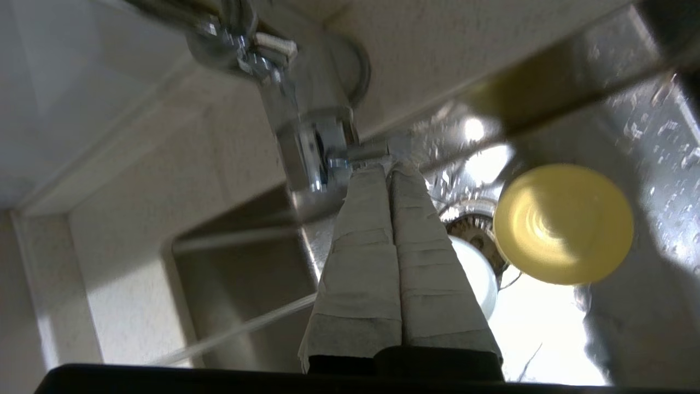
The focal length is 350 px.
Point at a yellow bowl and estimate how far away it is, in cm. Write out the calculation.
Pixel: (562, 218)
Endpoints: (563, 164), (563, 284)
Size in pixels = 284 - 164 = 120 px
Physical size ≈ 11.9 cm
Depth = focal length * physical size / size in pixels = 350 * 11.9 / 120 = 34.7 cm
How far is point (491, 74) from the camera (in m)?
0.213
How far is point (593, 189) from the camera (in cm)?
33.4
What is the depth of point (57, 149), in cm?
32.7
